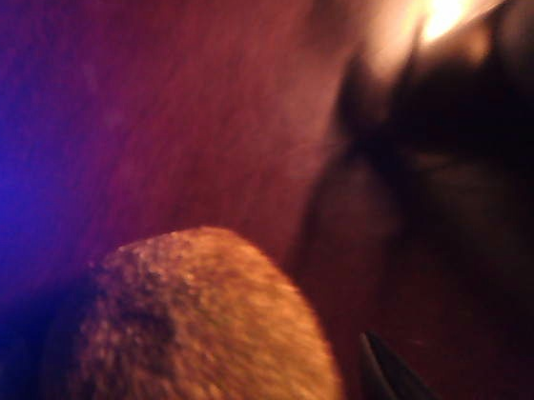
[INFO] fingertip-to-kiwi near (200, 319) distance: 0.5 centimeters
